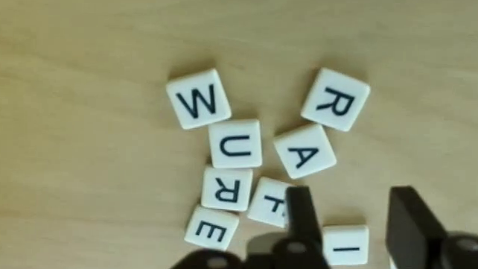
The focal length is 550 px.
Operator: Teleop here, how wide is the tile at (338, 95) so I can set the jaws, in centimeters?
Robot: 2
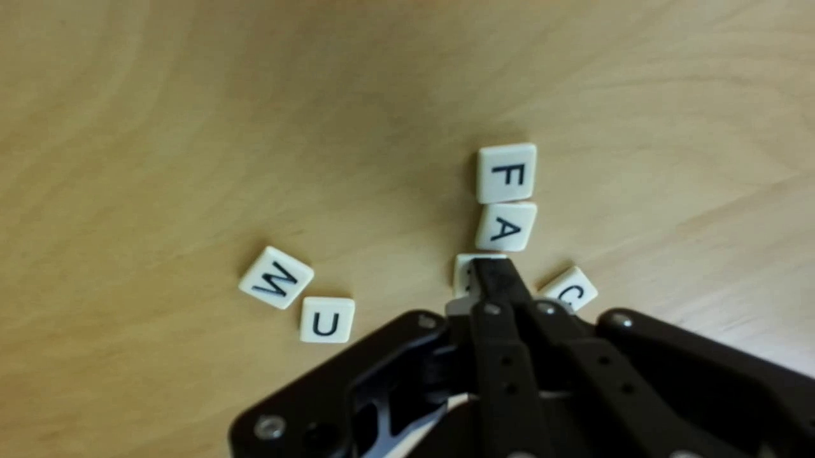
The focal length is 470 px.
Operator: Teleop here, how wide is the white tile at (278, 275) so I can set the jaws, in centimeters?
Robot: 2
